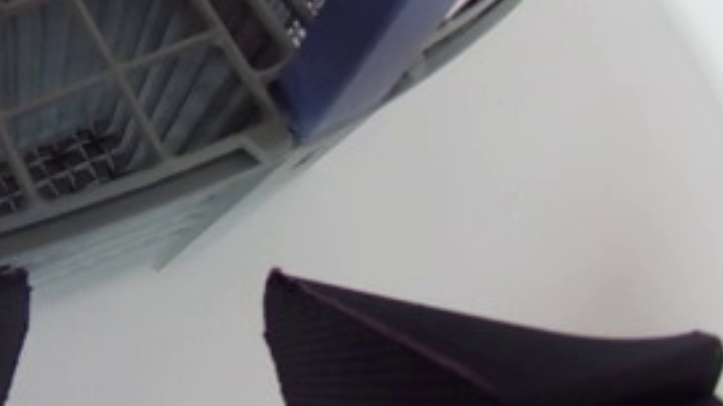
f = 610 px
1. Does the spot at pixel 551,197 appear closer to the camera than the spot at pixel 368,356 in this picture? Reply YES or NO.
NO
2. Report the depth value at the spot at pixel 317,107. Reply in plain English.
About 3.9 inches from the camera.
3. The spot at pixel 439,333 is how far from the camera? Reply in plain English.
Estimated at 2.9 inches.
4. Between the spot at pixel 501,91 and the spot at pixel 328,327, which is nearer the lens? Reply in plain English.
The spot at pixel 328,327 is nearer the lens.
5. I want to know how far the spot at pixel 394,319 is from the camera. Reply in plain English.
The spot at pixel 394,319 sits about 3.1 inches away.
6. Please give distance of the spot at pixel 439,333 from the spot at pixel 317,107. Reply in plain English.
About 1.8 inches.
